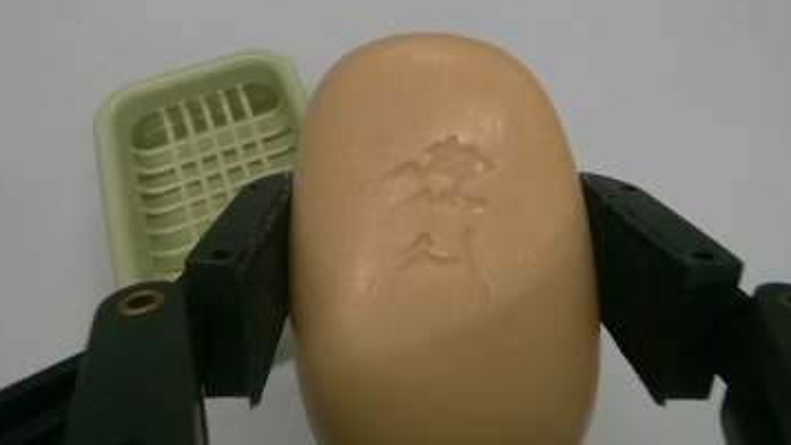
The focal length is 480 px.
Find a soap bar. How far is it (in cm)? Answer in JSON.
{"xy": [442, 268], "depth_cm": 7.5}
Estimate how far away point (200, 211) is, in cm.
19.3
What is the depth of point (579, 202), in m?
0.086
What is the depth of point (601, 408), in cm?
17.5
